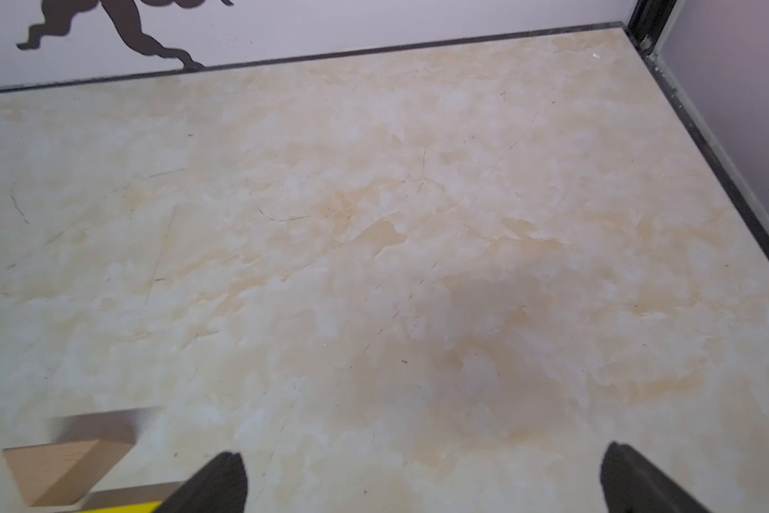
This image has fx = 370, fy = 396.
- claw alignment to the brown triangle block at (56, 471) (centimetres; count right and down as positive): [-21, 11]
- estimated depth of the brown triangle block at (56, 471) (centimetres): 21
